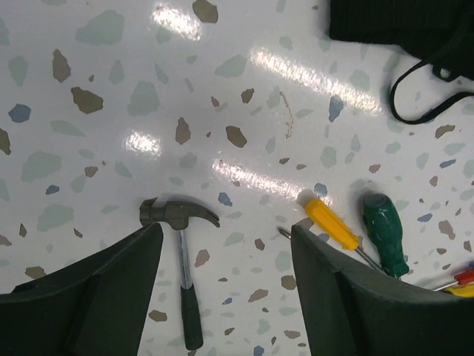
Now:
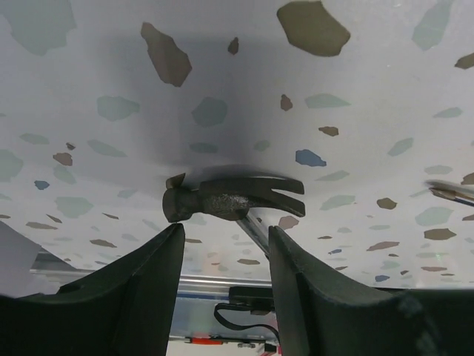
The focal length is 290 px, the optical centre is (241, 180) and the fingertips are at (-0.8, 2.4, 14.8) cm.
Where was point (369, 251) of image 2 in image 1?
[250, 303]
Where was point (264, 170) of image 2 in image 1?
[202, 202]
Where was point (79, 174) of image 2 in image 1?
[89, 185]
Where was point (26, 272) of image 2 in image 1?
out of view
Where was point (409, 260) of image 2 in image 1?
[275, 317]
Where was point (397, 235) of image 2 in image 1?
[266, 281]
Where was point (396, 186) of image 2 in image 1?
[264, 229]
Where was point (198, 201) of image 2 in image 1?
[163, 214]
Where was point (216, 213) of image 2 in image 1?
[172, 222]
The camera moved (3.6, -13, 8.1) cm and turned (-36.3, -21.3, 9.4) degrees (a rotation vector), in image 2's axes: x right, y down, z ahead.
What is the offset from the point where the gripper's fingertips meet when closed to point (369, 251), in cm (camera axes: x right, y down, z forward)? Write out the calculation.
Match in image 1: (250, 303)
Lens distortion: small
With the camera's turn undone = (250, 303) rotated by (36.3, 21.3, -9.4) degrees = (370, 99)
Parallax in y = 99 − 251 = -152 px
Pixels from centre = 99 − 180 = -81 px
Depth = (focal length × move down − pixels from centre × move ahead) ÷ parallax = (290 × (-13) − (-81) × 8.1) ÷ (-152) = (-3770 − (-656.1)) ÷ (-152) = -3113.9 ÷ (-152) = 20.5 cm
Right of the camera = (x − centre x) × depth ÷ focal length = (369 − 241) × 20.5 ÷ 290 = 9.0 cm
Down from the camera = (y − centre y) × depth ÷ focal length = (251 − 180) × 20.5 ÷ 290 = 5.0 cm
From the fingertips = (right, down, depth) − fingertips = (9.0, 5.0, 20.5) − (-0.8, 2.4, 14.8) = (9.8, 2.6, 5.7) cm
Would the fingertips close on that exact spot? no
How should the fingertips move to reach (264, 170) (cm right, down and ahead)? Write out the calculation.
Match in image 1: (202, 202)
Lens distortion: small
With the camera's turn undone = (202, 202) rotated by (36.3, 21.3, -9.4) degrees = (305, -7)
Parallax in y = -7 − 170 = -177 px
Pixels from centre = -7 − 180 = -187 px
Depth = (focal length × move down − pixels from centre × move ahead) ÷ parallax = (290 × (-13) − (-187) × 8.1) ÷ (-177) = (-3770 − (-1514.7)) ÷ (-177) = -2255.3 ÷ (-177) = 12.7 cm
Right of the camera = (x − centre x) × depth ÷ focal length = (264 − 241) × 12.7 ÷ 290 = 1.0 cm
Down from the camera = (y − centre y) × depth ÷ focal length = (170 − 180) × 12.7 ÷ 290 = -0.4 cm
From the fingertips = (right, down, depth) − fingertips = (1.0, -0.4, 12.7) − (-0.8, 2.4, 14.8) = (1.8, -2.8, -2.1) cm
Would the fingertips close on that exact spot? no
